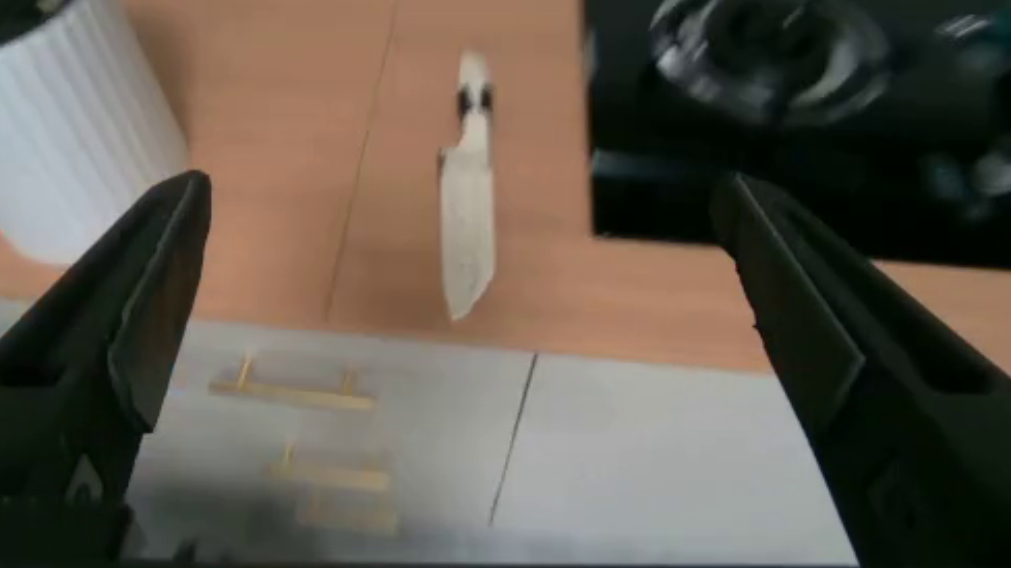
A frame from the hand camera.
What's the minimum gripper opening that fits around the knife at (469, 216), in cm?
I'd estimate 4.2 cm.

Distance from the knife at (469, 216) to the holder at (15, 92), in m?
Roughly 0.305 m.

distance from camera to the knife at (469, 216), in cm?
Depth: 51.0 cm.

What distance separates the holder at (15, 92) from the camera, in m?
Its depth is about 0.383 m.

